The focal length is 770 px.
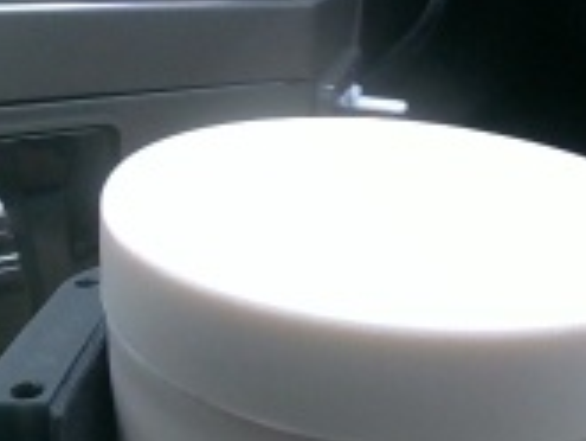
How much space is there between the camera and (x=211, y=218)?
7.1cm

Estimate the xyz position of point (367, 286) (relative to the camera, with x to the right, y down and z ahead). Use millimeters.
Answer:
(6, 5, 60)

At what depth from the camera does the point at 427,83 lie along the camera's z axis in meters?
1.567

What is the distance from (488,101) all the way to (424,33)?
0.198 meters

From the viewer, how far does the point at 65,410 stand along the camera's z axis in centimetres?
7.1

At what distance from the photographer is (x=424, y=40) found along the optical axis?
5.120 feet

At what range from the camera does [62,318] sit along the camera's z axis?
0.088 meters

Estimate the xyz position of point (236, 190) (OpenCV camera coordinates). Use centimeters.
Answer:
(-0.6, -0.3, 7.9)

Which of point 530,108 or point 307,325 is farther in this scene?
point 530,108

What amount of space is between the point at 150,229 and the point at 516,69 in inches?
56.61

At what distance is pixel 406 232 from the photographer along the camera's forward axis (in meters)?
0.070

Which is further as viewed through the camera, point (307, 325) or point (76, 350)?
point (76, 350)

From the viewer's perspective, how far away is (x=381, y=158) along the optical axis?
9.2 cm

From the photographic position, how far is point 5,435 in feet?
0.232

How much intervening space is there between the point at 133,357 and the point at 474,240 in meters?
0.032

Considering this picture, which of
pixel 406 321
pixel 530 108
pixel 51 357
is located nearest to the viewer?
pixel 406 321

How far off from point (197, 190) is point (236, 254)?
0.017 metres

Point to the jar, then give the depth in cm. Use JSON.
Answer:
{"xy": [406, 371], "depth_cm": 5.5}
